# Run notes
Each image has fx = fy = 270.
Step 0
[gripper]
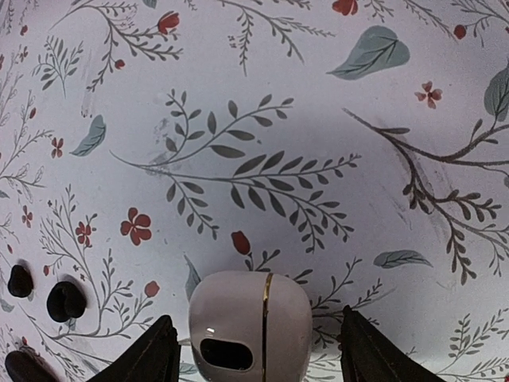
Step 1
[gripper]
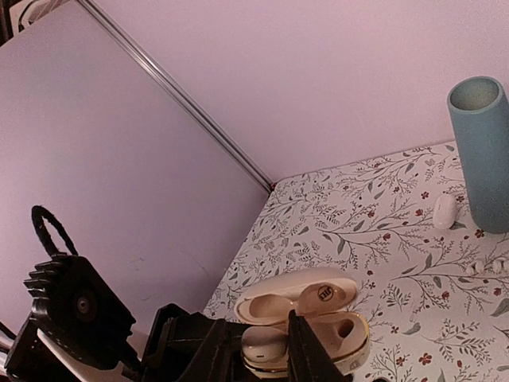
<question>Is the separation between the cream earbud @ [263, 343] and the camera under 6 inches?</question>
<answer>Yes</answer>
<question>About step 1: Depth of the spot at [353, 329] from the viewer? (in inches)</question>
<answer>The spot at [353, 329] is at a depth of 3.7 inches.</answer>
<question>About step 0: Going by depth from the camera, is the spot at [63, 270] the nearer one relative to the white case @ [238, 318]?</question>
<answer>No</answer>
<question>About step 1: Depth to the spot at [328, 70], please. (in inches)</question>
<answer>The depth of the spot at [328, 70] is 20.1 inches.</answer>
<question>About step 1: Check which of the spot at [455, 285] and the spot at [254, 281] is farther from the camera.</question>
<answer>Comparing the spot at [455, 285] with the spot at [254, 281], the object at greater depth is the spot at [254, 281].</answer>
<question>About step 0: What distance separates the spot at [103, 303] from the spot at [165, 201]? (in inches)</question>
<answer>Measured in 3D, the distance from the spot at [103, 303] to the spot at [165, 201] is 2.8 inches.</answer>
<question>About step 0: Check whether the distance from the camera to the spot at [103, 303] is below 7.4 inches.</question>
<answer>Yes</answer>
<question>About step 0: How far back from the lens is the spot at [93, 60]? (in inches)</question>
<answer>The estimated depth of the spot at [93, 60] from the camera is 4.4 inches.</answer>
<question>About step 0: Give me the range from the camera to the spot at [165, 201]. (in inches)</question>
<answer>The z-distance from the camera to the spot at [165, 201] is 4.2 inches.</answer>
